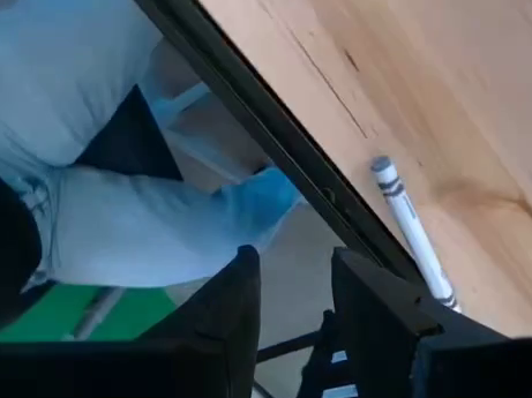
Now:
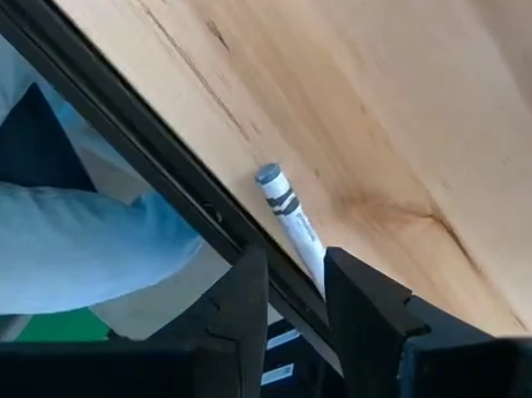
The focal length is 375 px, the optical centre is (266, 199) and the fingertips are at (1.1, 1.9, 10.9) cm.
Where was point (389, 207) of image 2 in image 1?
[481, 193]
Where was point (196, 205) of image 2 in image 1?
[316, 189]
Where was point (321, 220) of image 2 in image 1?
[421, 202]
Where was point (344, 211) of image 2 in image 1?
[441, 196]
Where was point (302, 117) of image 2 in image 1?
[413, 121]
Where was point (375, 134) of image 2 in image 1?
[473, 133]
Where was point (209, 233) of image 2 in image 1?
[325, 212]
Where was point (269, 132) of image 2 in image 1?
[384, 132]
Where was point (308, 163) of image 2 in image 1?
[414, 156]
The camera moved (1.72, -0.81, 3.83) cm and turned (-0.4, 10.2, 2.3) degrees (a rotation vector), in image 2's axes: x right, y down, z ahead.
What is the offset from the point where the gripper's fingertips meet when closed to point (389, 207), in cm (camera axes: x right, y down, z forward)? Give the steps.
Same point in image 1: (481, 193)
Lens distortion: small
With the camera's turn undone = (481, 193) rotated by (0.4, -10.2, -2.3) degrees = (399, 184)
Disparity in y = 184 - 207 = -23 px
Pixels from centre = 184 - 199 = -15 px
Depth = (focal length * move down - pixels from centre * move ahead) / disparity = (375 * (-0.81) - (-15) * 3.83) / (-23) = (-303.75 - (-57.45)) / (-23) = -246.3 / (-23) = 10.7 cm
Right of the camera = (x - centre x) * depth / focal length = (389 - 266) * 10.7 / 375 = 3.5 cm
Down from the camera = (y - centre y) * depth / focal length = (207 - 199) * 10.7 / 375 = 0.2 cm
Offset = (right, down, depth) - fingertips = (3.5, 0.2, 10.7) - (1.1, 1.9, 10.9) = (2.4, -1.7, -0.2) cm
Between the fingers? maybe
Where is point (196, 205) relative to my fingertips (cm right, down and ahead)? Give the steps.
Same point in image 1: (316, 189)
Lens distortion: small
With the camera's turn undone = (316, 189) rotated by (0.4, -10.2, -2.3) degrees = (248, 186)
Disparity in x = 248 - 196 = 52 px
Pixels from centre = 248 - 266 = -18 px
Depth = (focal length * move right - pixels from centre * move ahead) / disparity = (375 * 1.72 - (-18) * 3.83) / 52 = (645 - (-68.94)) / 52 = 713.94 / 52 = 13.7 cm
Right of the camera = (x - centre x) * depth / focal length = (196 - 266) * 13.7 / 375 = -2.6 cm
Down from the camera = (y - centre y) * depth / focal length = (205 - 199) * 13.7 / 375 = 0.2 cm
Offset = (right, down, depth) - fingertips = (-2.6, 0.2, 13.7) - (1.1, 1.9, 10.9) = (-3.7, -1.7, 2.8) cm
Between the fingers? no
